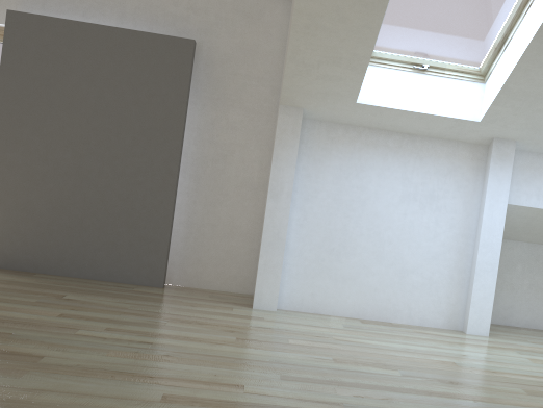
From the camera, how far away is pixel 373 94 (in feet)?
24.8

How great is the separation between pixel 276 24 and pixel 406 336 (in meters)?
3.30

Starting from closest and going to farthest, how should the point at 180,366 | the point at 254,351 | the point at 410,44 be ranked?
the point at 180,366 → the point at 254,351 → the point at 410,44

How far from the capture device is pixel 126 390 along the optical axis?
4.33 metres

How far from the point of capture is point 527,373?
6128 mm

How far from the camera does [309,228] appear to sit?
7.97 meters

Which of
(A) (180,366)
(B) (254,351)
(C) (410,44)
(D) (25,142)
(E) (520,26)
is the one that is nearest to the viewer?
(A) (180,366)

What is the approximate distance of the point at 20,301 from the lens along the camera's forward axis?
22.0ft

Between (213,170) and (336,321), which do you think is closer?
(336,321)

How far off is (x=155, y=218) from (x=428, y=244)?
2452mm

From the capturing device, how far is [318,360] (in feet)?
18.7

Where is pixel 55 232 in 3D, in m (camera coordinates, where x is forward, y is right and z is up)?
(8.48, -1.88, -0.26)

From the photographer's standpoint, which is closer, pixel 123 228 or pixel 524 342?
pixel 524 342

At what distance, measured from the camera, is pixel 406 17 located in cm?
700

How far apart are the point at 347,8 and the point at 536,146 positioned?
8.16ft

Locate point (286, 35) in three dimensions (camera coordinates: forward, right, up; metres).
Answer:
(8.79, 0.15, 1.57)

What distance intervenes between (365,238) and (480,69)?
68.5 inches

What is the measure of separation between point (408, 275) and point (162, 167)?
2.40m

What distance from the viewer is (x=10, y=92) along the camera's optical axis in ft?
27.7

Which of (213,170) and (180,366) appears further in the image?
(213,170)

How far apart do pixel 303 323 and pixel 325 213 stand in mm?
1113

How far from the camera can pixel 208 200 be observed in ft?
28.9

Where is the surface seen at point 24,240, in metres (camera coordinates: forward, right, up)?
(8.48, -2.15, -0.33)
